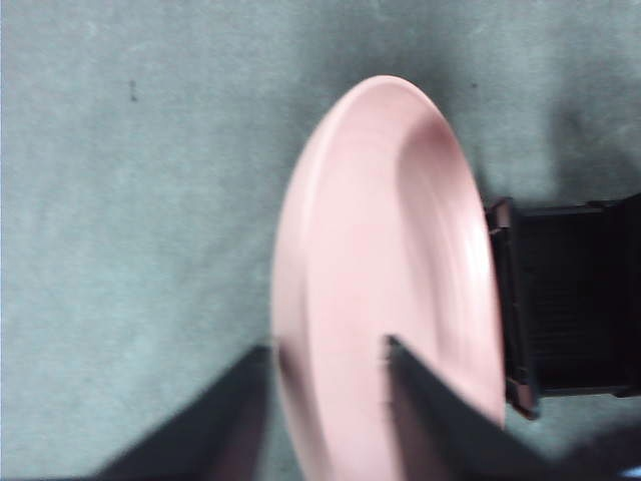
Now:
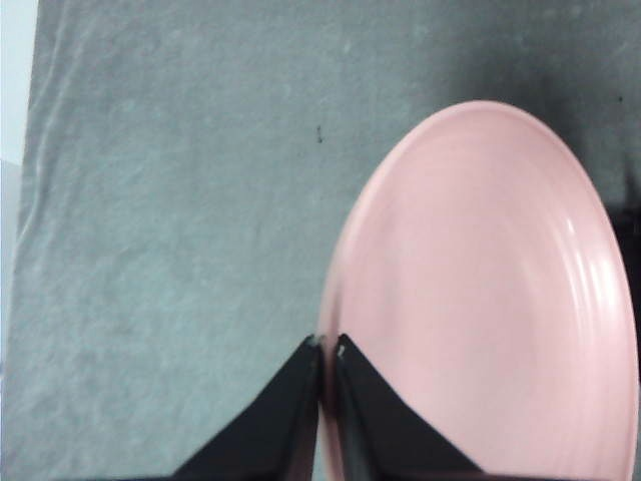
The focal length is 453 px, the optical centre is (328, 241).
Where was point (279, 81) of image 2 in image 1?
[81, 16]
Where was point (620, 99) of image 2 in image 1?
[474, 86]
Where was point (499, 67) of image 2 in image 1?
[352, 35]
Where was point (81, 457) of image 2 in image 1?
out of view
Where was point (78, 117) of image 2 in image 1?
out of view
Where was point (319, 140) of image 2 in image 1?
[133, 99]
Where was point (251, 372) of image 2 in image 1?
[30, 403]
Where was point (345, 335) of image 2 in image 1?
on the gripper
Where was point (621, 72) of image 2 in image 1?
[477, 56]
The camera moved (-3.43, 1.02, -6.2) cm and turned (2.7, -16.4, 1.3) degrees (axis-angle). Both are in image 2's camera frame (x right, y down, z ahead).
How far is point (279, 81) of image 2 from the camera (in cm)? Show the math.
In image 1: (81, 16)
Lens distortion: small
Corrected for the turn = (81, 16) rotated by (-2.7, 16.4, -1.3) degrees = (229, 67)
Disparity in x = 229 − 279 = -50 px
Pixels from centre = 229 − 328 = -99 px
Depth = (focal length × move right − pixels from centre × move ahead) ÷ disparity = (453 × (-3.43) − (-99) × (-6.2)) ÷ (-50) = (-1553.79 − 613.8) ÷ (-50) = -2167.59 ÷ (-50) = 43.4 cm
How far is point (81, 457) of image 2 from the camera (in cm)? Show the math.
In image 1: out of view, so can't triangulate
Depth ≈ 43.2 cm
